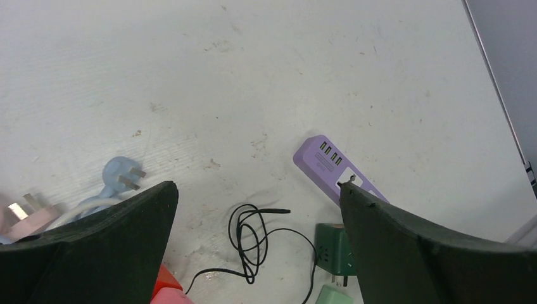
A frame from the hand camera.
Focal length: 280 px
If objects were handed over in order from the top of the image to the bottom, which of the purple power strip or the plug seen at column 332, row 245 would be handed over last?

the plug

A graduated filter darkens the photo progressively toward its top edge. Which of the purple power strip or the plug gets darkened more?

the purple power strip

